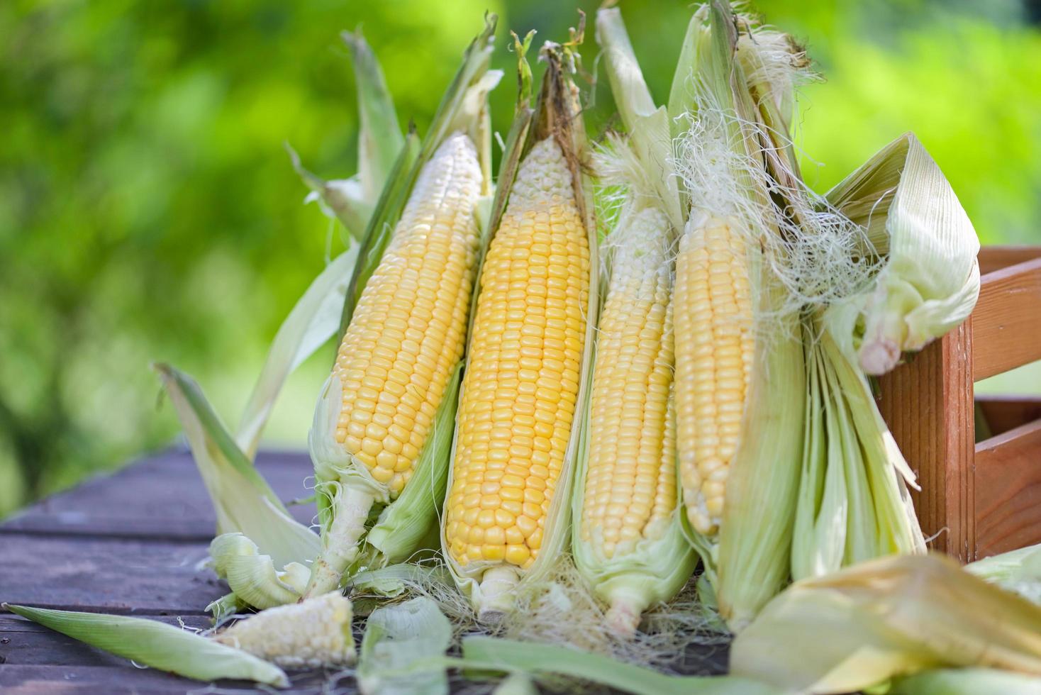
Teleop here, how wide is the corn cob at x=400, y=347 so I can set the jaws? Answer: 5.0 cm
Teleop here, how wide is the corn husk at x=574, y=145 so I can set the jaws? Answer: 5.6 cm
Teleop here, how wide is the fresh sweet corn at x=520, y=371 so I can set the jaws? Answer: 4.8 cm
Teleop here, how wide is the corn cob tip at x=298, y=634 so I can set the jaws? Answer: 2.4 cm
